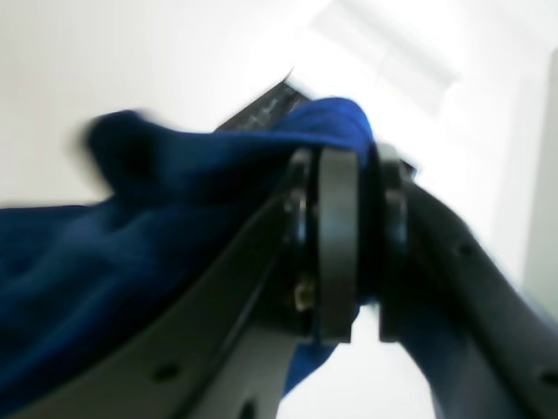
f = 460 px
Given the surface at 326,207 and the surface at 432,24, the farther one from the lens is the surface at 432,24.
As for the surface at 276,252 and the surface at 252,120, the farther away is the surface at 252,120.
The distance separating the surface at 338,391 and the surface at 18,74 is roughly 0.440m.
